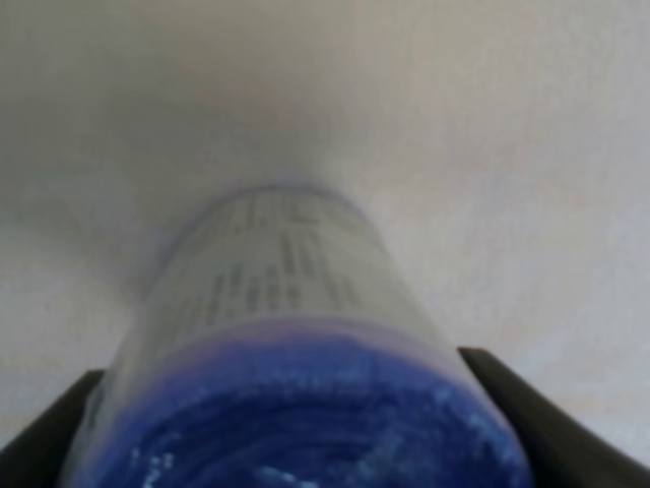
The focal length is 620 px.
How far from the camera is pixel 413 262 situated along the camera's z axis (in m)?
0.192

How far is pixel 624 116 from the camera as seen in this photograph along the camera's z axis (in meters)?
0.185

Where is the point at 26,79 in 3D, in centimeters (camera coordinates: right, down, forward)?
(-8.1, -4.7, 16.7)

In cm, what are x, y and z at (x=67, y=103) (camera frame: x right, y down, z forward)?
(-7.1, -4.2, 17.0)

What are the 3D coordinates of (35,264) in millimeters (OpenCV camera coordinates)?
(-85, 2, 182)

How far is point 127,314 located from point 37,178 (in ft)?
0.151

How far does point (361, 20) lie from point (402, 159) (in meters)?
0.040

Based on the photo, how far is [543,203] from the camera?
19.0cm

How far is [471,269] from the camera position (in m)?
0.194

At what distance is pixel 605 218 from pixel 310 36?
0.343 feet

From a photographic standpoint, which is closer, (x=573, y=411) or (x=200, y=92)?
(x=200, y=92)

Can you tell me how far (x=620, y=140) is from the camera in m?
0.187

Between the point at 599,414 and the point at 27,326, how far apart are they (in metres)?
0.186

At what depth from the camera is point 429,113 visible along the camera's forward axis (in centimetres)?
17.9

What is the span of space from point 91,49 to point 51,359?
0.300ft

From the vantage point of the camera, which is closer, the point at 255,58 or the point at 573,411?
the point at 255,58

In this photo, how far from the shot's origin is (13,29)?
164 mm

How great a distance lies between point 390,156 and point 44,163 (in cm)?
9.7

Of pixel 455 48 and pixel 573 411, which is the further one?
pixel 573 411

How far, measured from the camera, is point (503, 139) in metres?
0.184

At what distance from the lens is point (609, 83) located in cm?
18.2
